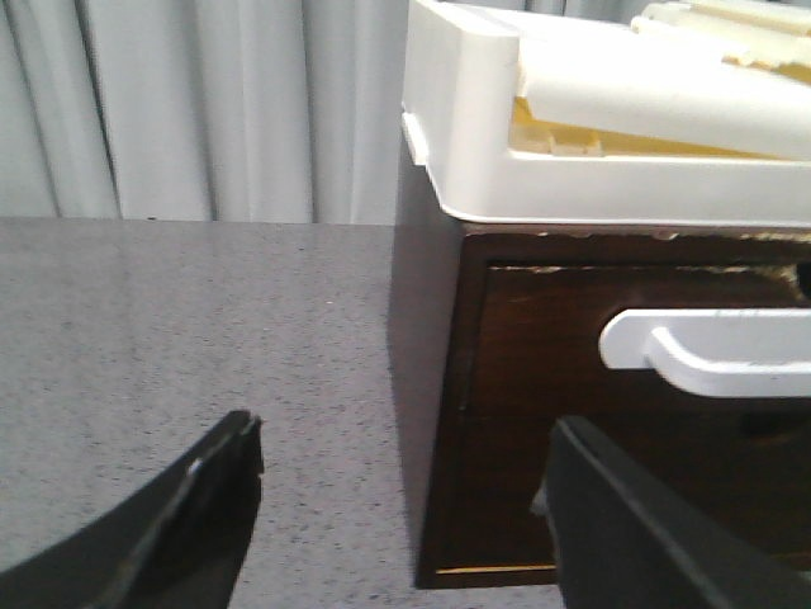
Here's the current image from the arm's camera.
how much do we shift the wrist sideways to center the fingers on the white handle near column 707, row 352 136 mm right
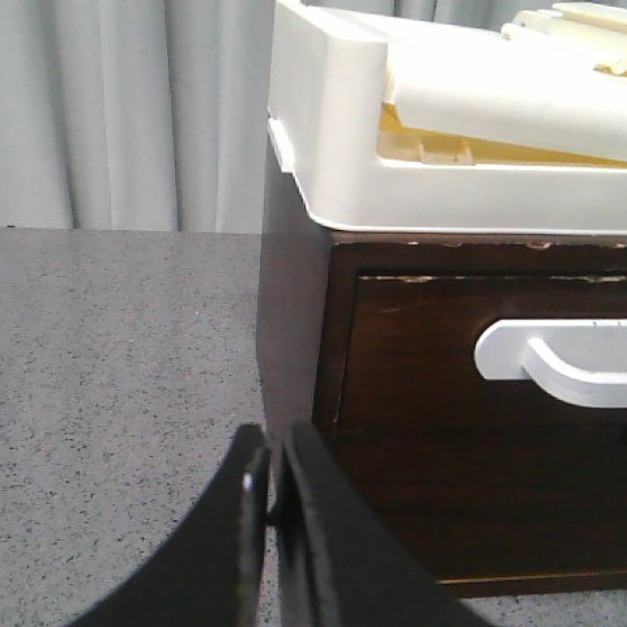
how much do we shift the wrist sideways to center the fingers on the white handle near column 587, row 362 136 mm right
